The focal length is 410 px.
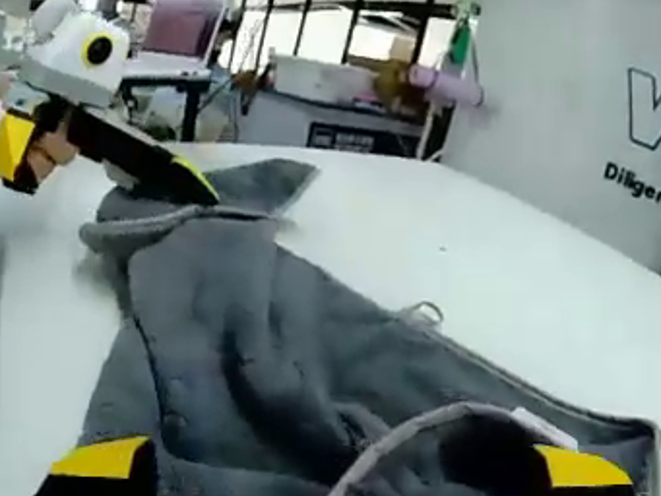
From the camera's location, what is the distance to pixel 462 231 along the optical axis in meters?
0.581

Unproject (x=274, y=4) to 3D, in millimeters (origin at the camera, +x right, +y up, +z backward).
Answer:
(-834, 3657, -5351)

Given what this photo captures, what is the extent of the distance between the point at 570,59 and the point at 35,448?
2.898 metres

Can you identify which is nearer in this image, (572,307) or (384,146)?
(572,307)

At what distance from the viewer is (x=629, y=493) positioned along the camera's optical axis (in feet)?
0.215

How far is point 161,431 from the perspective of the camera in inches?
6.10

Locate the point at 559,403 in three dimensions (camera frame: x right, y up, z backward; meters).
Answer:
(0.157, -0.106, -0.236)

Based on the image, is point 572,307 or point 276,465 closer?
point 276,465

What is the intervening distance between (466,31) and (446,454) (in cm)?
263.2

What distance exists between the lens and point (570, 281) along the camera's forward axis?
49.9 centimetres

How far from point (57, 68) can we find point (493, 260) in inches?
19.98

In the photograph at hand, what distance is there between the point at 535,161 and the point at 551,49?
30.70 inches

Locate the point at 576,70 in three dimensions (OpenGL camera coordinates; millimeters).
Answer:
(1560, 1146, -2102)

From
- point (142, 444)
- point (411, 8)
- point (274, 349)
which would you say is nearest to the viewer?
point (142, 444)

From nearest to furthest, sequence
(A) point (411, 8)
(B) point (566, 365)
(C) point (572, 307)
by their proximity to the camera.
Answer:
(B) point (566, 365), (C) point (572, 307), (A) point (411, 8)

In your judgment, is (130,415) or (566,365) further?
(566,365)

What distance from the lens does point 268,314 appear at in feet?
0.777

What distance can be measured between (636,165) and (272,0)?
5398 mm

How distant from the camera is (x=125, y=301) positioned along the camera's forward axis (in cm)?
25.5

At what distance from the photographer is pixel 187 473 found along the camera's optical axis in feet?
0.409

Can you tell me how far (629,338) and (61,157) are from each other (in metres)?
0.595

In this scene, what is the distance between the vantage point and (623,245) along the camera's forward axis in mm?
2056

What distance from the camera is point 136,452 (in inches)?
3.62
